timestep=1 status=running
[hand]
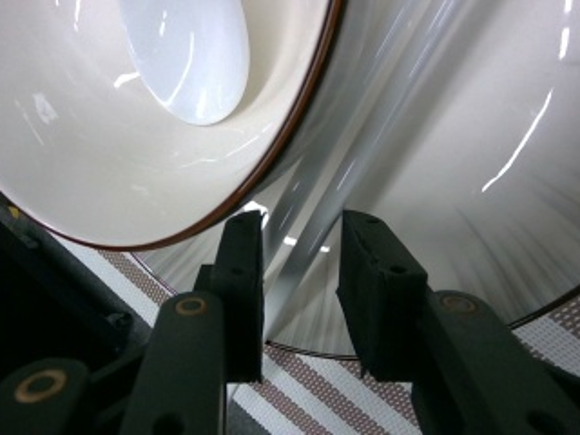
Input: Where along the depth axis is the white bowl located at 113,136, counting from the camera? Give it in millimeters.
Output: It's about 116 mm away.
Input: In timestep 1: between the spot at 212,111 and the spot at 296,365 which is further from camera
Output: The spot at 296,365 is further away.
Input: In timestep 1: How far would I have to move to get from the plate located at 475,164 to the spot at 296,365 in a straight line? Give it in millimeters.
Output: approx 113 mm
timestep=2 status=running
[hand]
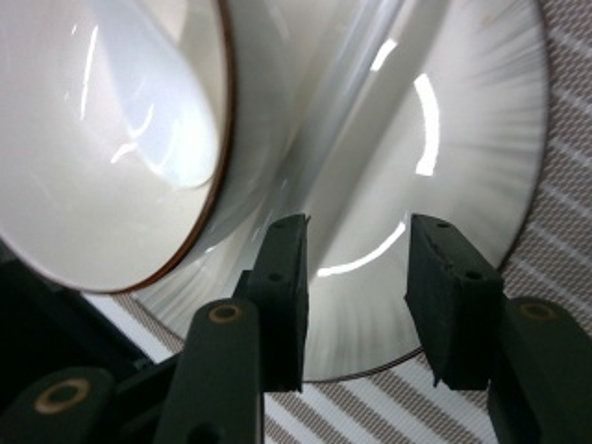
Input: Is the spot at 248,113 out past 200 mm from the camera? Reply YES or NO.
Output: NO
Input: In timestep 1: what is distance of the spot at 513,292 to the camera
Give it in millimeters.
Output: Depth: 109 mm.
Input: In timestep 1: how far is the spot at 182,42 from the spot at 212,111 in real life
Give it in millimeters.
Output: It comes to 21 mm.
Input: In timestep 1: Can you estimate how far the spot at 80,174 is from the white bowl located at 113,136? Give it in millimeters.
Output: Around 17 mm.
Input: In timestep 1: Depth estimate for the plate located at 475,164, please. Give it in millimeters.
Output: I'd say 116 mm.
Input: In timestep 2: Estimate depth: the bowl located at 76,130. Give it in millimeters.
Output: 158 mm.
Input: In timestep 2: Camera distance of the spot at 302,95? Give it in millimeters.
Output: I'd estimate 149 mm.
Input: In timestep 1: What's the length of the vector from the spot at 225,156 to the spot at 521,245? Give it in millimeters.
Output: Looks like 88 mm.
